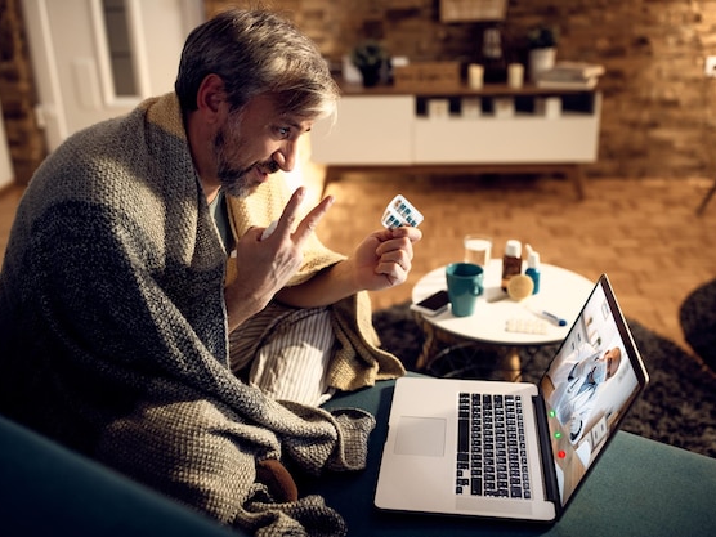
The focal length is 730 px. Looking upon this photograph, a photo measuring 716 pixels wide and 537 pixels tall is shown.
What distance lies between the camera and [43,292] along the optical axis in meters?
1.10

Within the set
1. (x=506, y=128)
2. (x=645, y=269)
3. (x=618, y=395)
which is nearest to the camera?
(x=618, y=395)

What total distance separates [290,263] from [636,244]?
2.43 metres

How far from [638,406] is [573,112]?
2092mm

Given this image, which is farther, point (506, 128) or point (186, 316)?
point (506, 128)

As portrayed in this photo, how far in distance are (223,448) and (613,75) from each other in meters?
3.43

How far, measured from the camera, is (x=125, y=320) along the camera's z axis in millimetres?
1111

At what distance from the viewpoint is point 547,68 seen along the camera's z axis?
3649mm

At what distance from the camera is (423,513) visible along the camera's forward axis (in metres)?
1.15

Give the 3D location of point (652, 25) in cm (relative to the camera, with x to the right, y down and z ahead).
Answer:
(151, -125, 378)

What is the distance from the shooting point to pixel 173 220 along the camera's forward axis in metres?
1.21

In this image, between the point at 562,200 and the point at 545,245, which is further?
the point at 562,200

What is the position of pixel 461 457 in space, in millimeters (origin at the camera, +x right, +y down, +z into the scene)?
(177, 324, 1256)

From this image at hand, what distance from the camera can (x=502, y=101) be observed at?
3695 millimetres

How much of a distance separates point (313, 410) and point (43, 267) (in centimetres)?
54

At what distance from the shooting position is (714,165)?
4.03 metres

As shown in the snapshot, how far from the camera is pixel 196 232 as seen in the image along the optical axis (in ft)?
4.13

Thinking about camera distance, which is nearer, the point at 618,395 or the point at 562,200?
the point at 618,395

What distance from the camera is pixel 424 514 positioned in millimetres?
1147

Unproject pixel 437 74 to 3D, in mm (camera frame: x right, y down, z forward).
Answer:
(400, -982, 3708)

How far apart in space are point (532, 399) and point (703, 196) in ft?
9.62

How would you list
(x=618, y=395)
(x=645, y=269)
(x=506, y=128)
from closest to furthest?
(x=618, y=395)
(x=645, y=269)
(x=506, y=128)

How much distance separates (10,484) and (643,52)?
396cm
